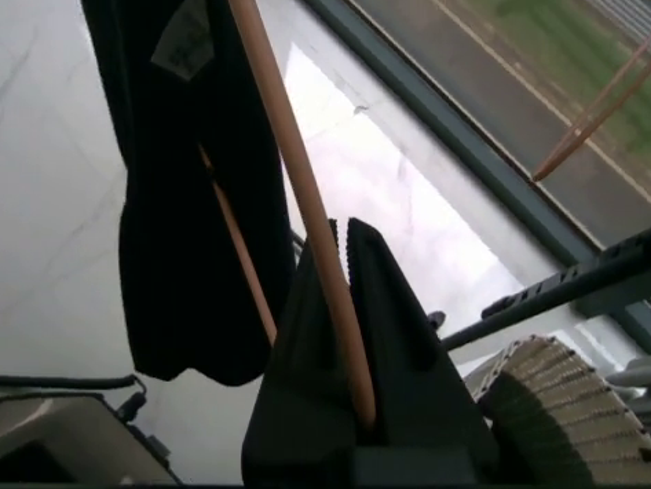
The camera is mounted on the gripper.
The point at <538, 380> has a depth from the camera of 0.803m.
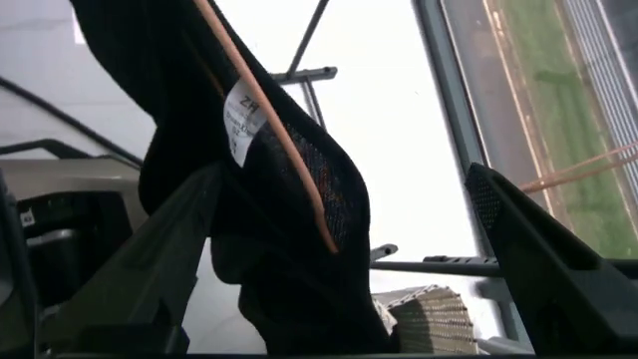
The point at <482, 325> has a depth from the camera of 1.280m.
